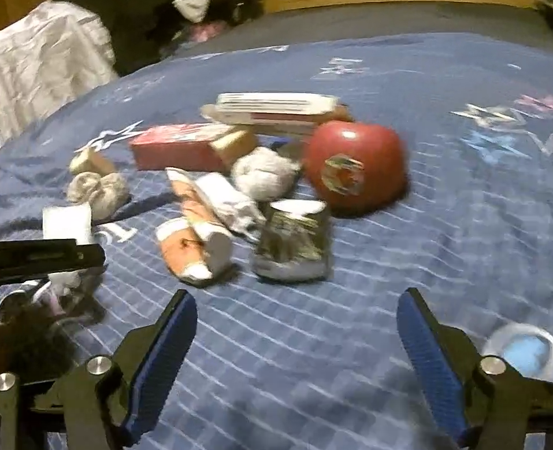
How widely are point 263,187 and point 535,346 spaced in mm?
210

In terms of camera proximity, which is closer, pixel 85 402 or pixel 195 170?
pixel 85 402

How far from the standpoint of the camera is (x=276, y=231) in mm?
222

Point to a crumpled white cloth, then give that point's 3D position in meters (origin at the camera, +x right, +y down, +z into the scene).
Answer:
[30, 61], at (-1.023, -0.640, 1.080)

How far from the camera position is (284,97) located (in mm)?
284

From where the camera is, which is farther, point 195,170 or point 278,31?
point 278,31

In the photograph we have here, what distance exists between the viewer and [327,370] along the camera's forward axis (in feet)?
0.517

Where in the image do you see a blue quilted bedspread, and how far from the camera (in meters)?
(412, 269), 0.197 meters

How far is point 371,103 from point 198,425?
41.9 centimetres

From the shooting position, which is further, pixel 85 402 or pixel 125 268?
pixel 125 268

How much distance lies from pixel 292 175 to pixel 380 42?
2.160 ft

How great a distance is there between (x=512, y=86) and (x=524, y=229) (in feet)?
1.146

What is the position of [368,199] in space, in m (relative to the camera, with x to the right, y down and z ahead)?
(0.064, -0.018, 0.242)

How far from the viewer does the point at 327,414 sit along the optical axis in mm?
138

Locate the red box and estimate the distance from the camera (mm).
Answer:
(176, 148), 363 mm

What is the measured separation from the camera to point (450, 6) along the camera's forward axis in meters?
1.220

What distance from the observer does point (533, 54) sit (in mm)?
517

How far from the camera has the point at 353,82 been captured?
0.528m

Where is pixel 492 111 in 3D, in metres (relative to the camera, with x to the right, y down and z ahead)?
(0.253, -0.130, 0.344)

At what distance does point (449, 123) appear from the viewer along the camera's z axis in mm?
342
